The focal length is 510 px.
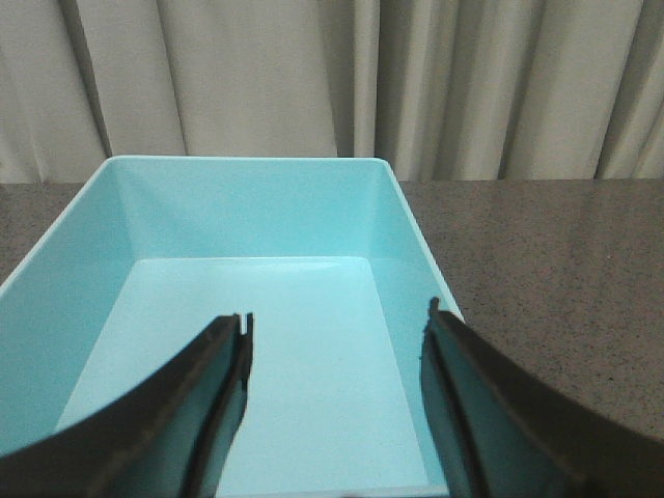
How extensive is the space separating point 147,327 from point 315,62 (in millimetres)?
349

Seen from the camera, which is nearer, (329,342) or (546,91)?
(329,342)

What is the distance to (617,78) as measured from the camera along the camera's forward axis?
2.080 ft

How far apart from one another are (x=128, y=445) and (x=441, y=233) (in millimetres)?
506

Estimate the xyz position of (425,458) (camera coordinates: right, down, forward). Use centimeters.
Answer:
(5.5, 13.7, 30.2)

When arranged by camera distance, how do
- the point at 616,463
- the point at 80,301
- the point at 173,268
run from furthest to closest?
the point at 173,268
the point at 80,301
the point at 616,463

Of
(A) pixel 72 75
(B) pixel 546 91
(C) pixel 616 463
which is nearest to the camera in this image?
(C) pixel 616 463

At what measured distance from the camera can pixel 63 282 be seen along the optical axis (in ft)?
1.088

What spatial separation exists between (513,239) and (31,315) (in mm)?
446

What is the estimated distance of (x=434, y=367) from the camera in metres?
0.108

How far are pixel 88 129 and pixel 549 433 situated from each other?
0.618 meters

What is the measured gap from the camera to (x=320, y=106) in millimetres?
613

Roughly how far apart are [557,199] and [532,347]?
0.301 m

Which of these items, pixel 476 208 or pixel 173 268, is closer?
pixel 173 268

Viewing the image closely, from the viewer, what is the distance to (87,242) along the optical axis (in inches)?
14.59

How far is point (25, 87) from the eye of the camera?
547 mm

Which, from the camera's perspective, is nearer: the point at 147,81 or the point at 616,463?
the point at 616,463

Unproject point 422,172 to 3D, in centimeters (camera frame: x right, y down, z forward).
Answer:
(12.5, -7.4, 70.7)

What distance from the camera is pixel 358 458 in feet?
0.998

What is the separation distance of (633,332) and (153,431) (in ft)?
1.460

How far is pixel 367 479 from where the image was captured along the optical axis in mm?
292

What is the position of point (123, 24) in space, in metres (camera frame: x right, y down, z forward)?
(-0.214, -0.206, 0.525)

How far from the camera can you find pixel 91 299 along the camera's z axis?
0.373 metres
